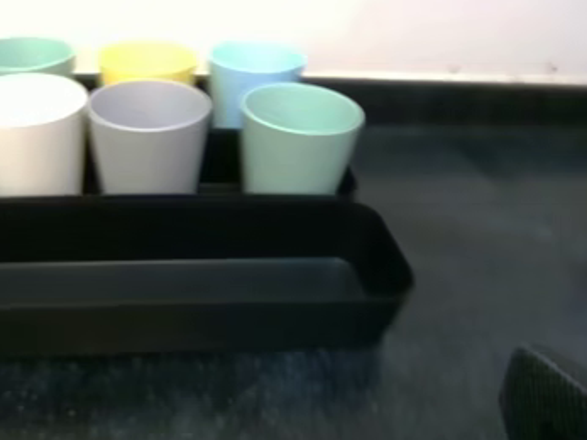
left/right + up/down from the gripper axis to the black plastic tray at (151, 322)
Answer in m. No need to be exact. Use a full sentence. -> To center the black plastic tray at (151, 322) on the tool axis, the gripper moves 0.04 m left and 0.10 m down.
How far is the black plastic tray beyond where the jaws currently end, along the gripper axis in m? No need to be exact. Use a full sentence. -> Counting only the direction the gripper points, the black plastic tray is ahead of the jaw tips by 0.14 m.
